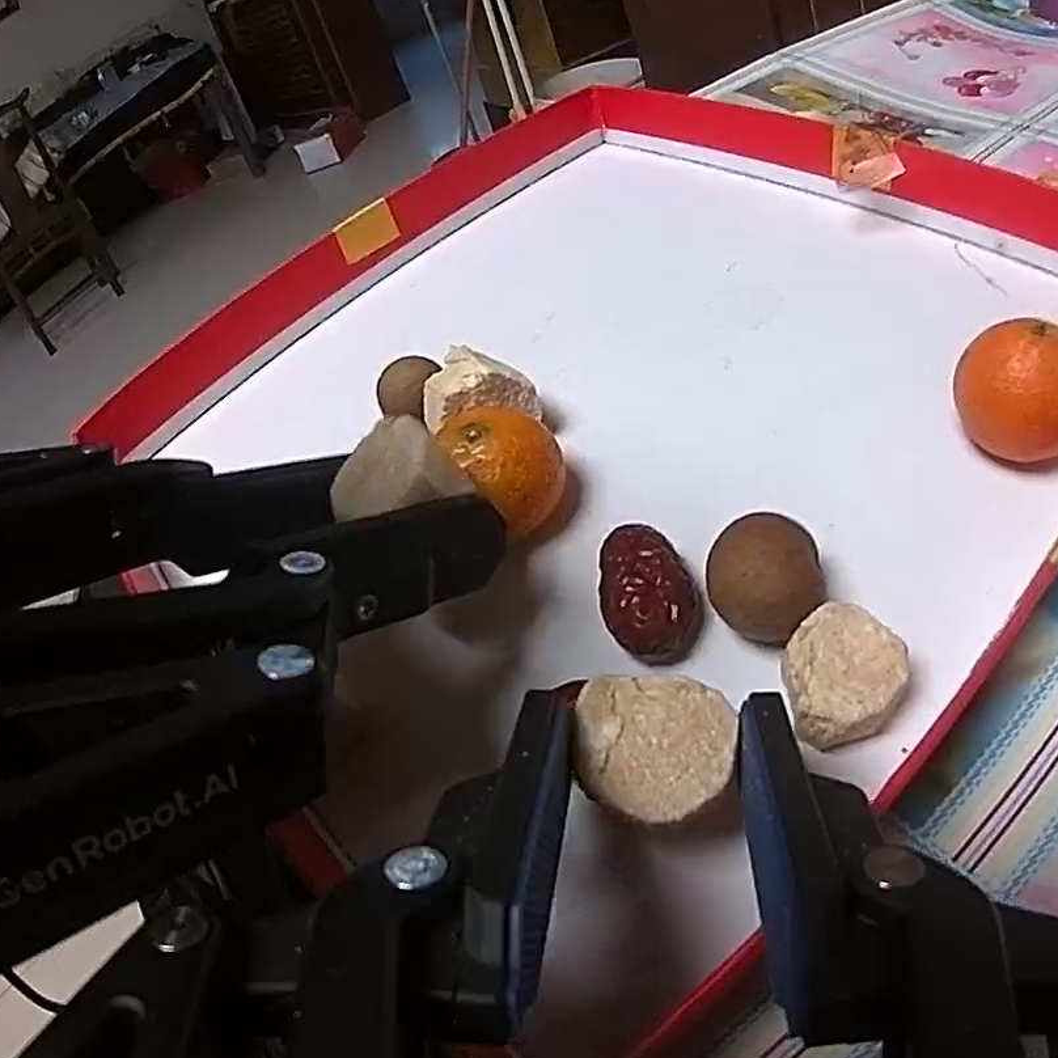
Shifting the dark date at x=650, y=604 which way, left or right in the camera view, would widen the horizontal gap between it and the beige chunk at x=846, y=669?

Left.

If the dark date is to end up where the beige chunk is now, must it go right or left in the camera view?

Right.

